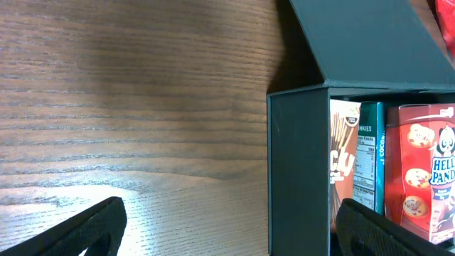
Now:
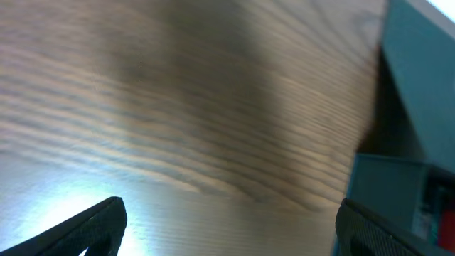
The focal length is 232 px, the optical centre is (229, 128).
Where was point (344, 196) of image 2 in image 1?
[267, 149]
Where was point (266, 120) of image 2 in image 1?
[123, 92]
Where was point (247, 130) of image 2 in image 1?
[98, 113]
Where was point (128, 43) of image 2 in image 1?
out of view
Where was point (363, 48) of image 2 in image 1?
out of view
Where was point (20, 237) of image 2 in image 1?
out of view
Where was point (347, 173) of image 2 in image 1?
[264, 121]
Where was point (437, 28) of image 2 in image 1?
out of view
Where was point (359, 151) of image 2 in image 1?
[270, 91]
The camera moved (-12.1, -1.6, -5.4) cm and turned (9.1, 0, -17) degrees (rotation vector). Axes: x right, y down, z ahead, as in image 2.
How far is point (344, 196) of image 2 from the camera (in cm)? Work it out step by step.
In image 1: (267, 149)
Lens distortion: small
Corrected for the turn = (267, 149) rotated by (-9.1, 0, 17) degrees = (255, 197)
Parallax in x = 255 - 344 = -89 px
Pixels from centre = 255 - 229 = 26 px
Depth = (focal length * move right - pixels from centre * move ahead) / parallax = (232 * (-12.1) - 26 * (-5.4)) / (-89) = (-2807.2 - (-140.4)) / (-89) = -2666.8 / (-89) = 30.0 cm
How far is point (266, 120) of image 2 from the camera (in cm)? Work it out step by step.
In image 1: (123, 92)
Lens distortion: small
Corrected for the turn = (123, 92) rotated by (-9.1, 0, 17) degrees = (135, 100)
Parallax in x = 135 - 266 = -131 px
Pixels from centre = 135 - 229 = -94 px
Depth = (focal length * move right - pixels from centre * move ahead) / parallax = (232 * (-12.1) - (-94) * (-5.4)) / (-131) = (-2807.2 - 507.6) / (-131) = -3314.8 / (-131) = 25.3 cm
